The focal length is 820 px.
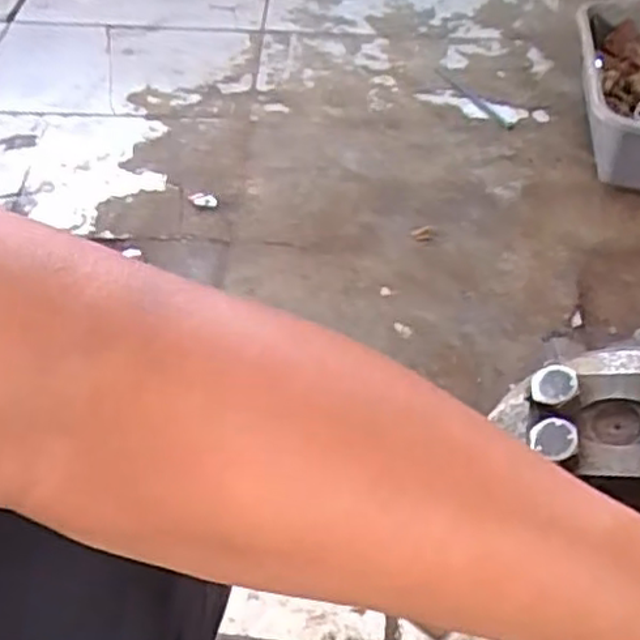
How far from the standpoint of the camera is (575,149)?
1010mm

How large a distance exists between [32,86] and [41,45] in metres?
0.083

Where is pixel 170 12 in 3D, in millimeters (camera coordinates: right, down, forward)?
(-208, -430, 1151)

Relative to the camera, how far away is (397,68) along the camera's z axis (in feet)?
3.631

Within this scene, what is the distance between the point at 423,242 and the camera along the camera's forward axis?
91.6cm

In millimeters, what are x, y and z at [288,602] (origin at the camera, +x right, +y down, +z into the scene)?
(-26, 231, 675)

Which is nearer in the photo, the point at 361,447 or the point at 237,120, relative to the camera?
the point at 361,447

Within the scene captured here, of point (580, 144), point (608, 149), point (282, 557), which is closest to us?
point (282, 557)

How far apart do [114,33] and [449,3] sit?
0.493 m

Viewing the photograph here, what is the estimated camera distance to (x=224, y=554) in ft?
0.746

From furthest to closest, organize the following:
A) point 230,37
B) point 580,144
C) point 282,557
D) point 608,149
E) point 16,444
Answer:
point 230,37 → point 580,144 → point 608,149 → point 282,557 → point 16,444

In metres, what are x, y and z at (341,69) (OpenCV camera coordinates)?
(0.030, -0.342, 1.114)

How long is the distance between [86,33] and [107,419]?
3.528 ft

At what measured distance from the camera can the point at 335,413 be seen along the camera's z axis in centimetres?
21.2

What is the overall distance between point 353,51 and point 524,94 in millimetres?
242

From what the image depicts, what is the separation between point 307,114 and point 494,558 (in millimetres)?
906

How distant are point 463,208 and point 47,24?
2.123 feet

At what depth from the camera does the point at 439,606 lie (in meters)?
0.237

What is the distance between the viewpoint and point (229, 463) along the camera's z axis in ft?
0.672

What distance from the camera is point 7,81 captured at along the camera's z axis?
110.6cm

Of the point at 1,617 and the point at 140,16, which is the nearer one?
the point at 1,617

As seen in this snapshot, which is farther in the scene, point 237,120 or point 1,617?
point 237,120

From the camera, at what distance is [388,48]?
1.131 meters
